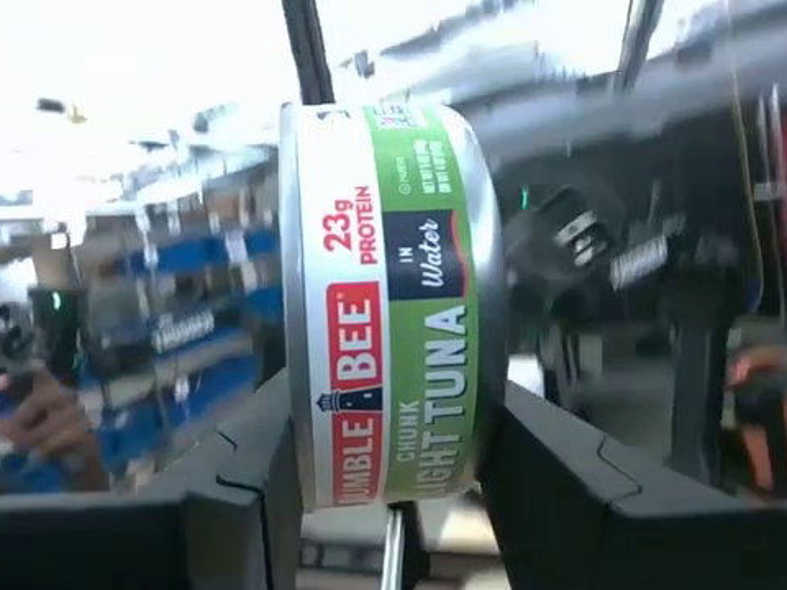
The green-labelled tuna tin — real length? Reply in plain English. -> Along its longest axis, the green-labelled tuna tin measures 2.7 in.
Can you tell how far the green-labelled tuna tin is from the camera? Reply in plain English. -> From the lens, the green-labelled tuna tin is about 3.2 in away.
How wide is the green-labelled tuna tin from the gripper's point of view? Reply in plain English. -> The real-world width of the green-labelled tuna tin is close to 1.4 in.
